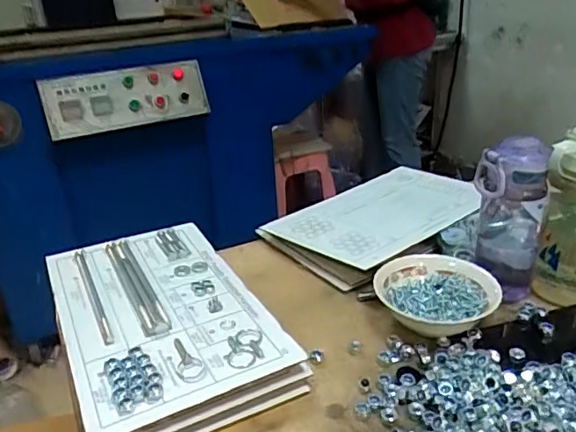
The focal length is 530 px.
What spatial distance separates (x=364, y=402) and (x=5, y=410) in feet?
4.454

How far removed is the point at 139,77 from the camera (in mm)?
1495

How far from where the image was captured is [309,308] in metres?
0.730

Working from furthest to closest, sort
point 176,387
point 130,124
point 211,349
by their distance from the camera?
1. point 130,124
2. point 211,349
3. point 176,387

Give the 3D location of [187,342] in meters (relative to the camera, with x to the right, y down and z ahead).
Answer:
(-0.113, 0.142, 0.593)

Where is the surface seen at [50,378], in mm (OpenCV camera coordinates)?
(-770, 528, 1708)

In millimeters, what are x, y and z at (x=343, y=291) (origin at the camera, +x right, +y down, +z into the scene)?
(79, 107, 749)

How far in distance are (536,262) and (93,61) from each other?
5.010 ft

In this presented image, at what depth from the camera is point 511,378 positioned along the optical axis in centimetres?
52.9

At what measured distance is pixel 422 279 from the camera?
2.337 feet

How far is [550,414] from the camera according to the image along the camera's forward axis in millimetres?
481

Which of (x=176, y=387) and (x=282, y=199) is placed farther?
(x=282, y=199)

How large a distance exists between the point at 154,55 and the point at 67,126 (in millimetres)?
459

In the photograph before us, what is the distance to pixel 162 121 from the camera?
1600 millimetres

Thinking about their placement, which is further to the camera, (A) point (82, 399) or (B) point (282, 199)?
(B) point (282, 199)

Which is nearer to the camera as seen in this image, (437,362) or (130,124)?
(437,362)

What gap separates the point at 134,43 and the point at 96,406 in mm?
1504

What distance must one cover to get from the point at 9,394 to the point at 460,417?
1470 mm

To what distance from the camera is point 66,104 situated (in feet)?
4.713

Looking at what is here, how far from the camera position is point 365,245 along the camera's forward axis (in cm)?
80.5

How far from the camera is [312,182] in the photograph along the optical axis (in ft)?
7.650

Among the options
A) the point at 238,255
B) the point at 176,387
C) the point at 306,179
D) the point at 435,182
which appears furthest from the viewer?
the point at 306,179

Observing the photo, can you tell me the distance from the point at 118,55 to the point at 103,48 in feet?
0.422
